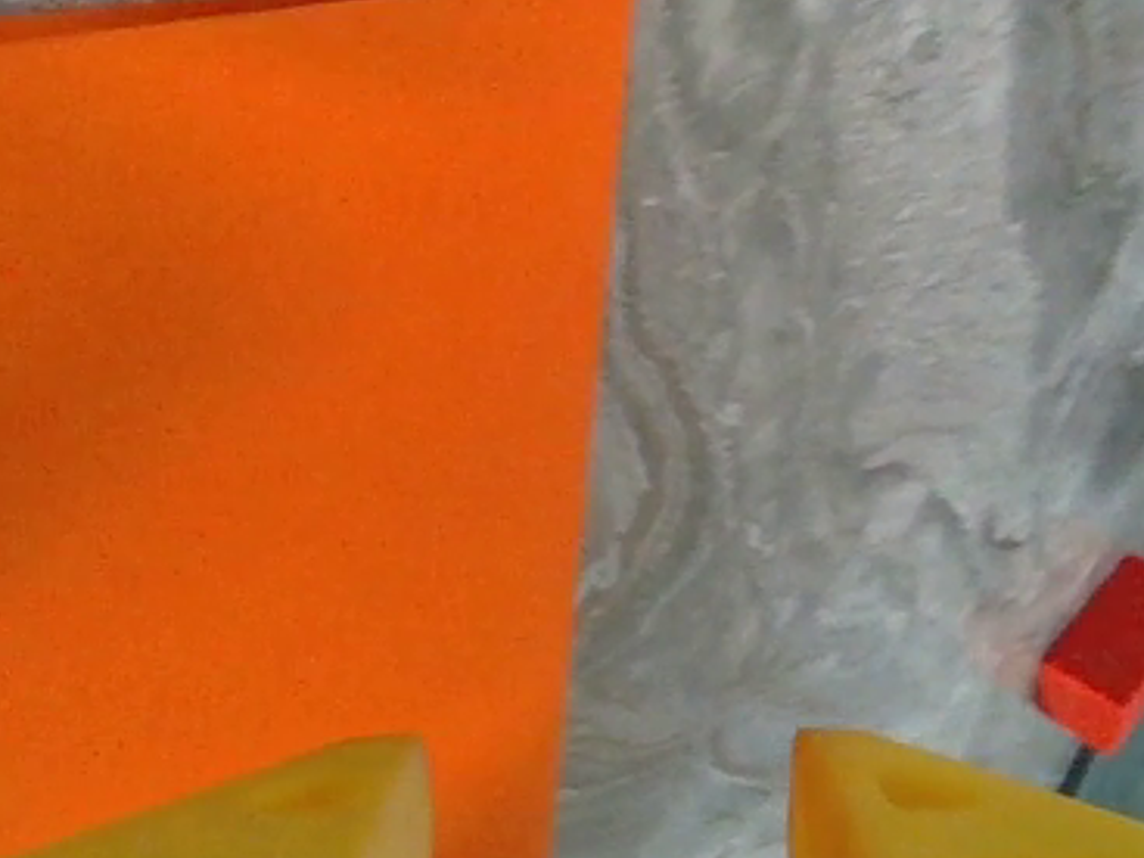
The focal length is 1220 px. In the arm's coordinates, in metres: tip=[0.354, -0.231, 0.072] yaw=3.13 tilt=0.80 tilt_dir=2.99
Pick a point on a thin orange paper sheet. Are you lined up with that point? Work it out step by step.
Thin orange paper sheet: pixel (113, 377)
Spot straight below the gripper: (239, 498)
Offset right in the image ≈ -0.010 m
Offset up in the image ≈ 0.020 m
Image right, in the arm's axes = (cos(yaw), sin(yaw)) = (cos(3.13), sin(3.13)) = (-1.000, 0.012)
Image up, in the arm's axes = (-sin(yaw), cos(yaw)) = (-0.012, -1.000)
Move = offset right × image right + offset up × image up = -0.010 × (-1.000, 0.012) + 0.020 × (-0.012, -1.000) = (0.010, -0.020) m
New position = tip + move = (0.354, -0.231) + (0.010, -0.020) = (0.364, -0.251) m
Length of the move = √(0.010² + (-0.020)²) = 0.022 m
Lined up (within 0.02 m)? 0.022 ≥ 0.02, so no
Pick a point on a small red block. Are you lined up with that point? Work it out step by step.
Small red block: pixel (1108, 666)
Spot straight below the gripper: (239, 498)
Offset right in the image ≈ 0.276 m
Offset up in the image ≈ -0.222 m
Image right, in the arm's axes = (cos(yaw), sin(yaw)) = (cos(3.13), sin(3.13)) = (-1.000, 0.012)
Image up, in the arm's axes = (-sin(yaw), cos(yaw)) = (-0.012, -1.000)
Move = offset right × image right + offset up × image up = 0.276 × (-1.000, 0.012) + (-0.222) × (-0.012, -1.000) = (-0.273, 0.225) m
New position = tip + move = (0.354, -0.231) + (-0.273, 0.225) = (0.081, -0.006) m
Length of the move = √((-0.273)² + 0.225²) = 0.354 m
Lined up (within 0.02 m)? 0.354 ≥ 0.02, so no
